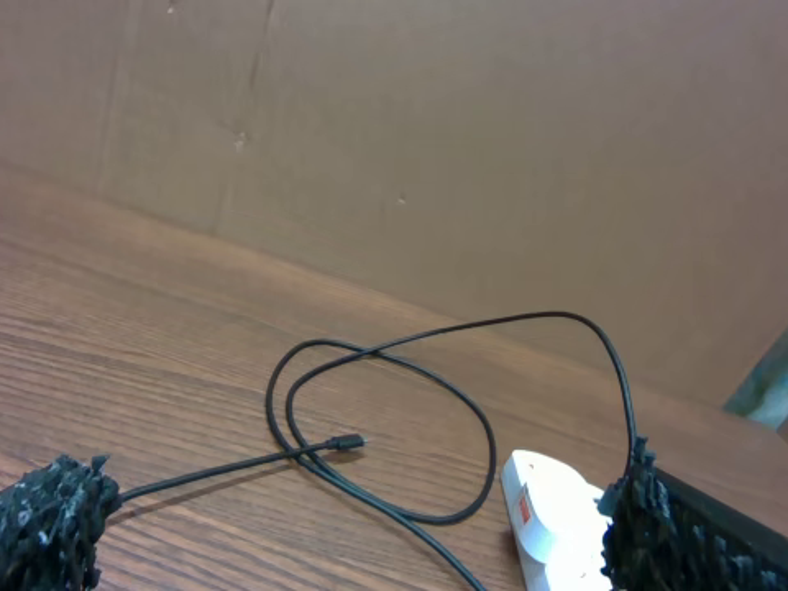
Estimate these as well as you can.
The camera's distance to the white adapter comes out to twelve inches.
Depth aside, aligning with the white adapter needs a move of four inches right and seven inches down.
